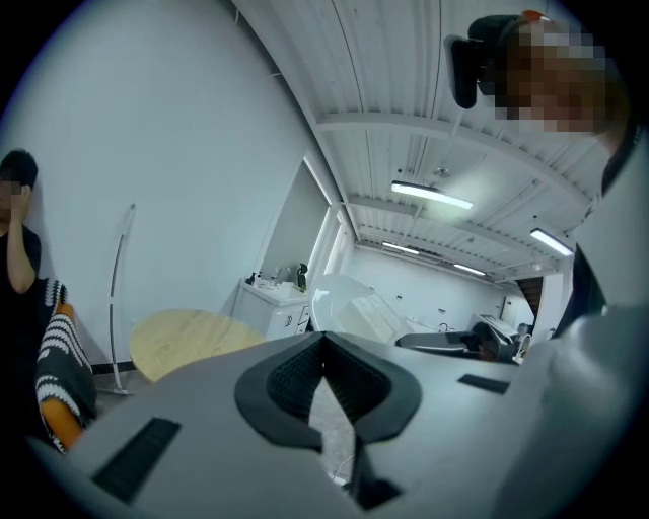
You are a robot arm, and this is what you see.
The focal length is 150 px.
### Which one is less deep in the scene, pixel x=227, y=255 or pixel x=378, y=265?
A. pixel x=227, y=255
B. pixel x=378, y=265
A. pixel x=227, y=255

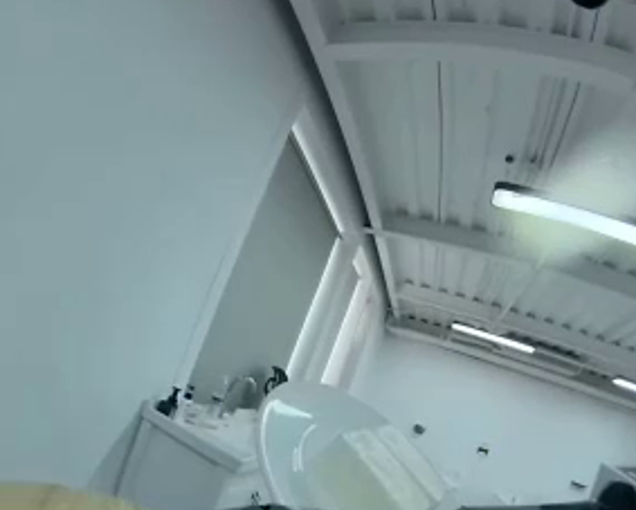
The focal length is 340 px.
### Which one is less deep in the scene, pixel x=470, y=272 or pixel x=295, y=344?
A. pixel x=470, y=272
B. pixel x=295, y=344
B. pixel x=295, y=344

